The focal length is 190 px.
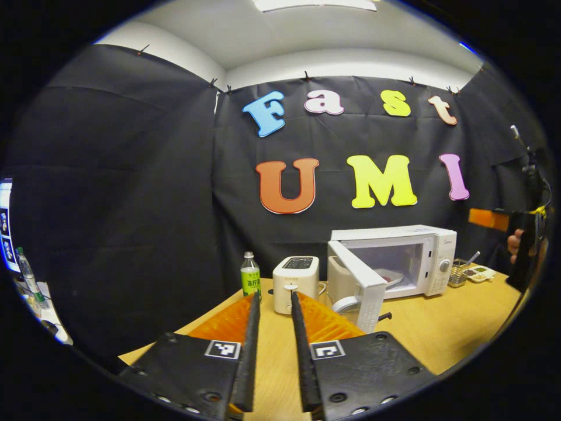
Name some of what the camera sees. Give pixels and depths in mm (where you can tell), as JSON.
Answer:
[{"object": "green-labelled bottle", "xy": [249, 273], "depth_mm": 514}, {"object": "white microwave", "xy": [395, 242], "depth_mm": 430}, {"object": "white toaster", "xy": [295, 275], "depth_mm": 451}, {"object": "wire basket", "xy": [459, 276]}]

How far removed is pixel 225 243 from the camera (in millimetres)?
903

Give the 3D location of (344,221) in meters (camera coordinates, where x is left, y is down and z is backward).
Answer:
(-0.287, 0.058, -0.803)

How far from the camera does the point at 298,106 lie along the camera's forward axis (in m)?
0.897

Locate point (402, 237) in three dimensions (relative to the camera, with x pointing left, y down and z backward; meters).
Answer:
(-0.333, 0.083, -0.426)

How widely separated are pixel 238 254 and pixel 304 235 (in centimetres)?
34.8

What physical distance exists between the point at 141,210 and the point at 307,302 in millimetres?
764

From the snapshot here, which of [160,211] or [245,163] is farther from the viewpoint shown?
[245,163]

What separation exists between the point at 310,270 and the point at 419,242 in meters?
0.323

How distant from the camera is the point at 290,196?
86.0 cm

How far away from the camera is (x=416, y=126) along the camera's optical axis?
73.7 centimetres

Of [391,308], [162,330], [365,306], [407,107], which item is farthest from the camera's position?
[407,107]

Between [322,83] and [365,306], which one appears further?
[322,83]

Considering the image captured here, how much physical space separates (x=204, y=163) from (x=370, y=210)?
84.9 centimetres

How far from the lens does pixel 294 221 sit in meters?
0.848

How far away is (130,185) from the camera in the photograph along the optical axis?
568 millimetres

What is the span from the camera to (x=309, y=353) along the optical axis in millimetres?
61

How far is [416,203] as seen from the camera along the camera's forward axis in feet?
2.370
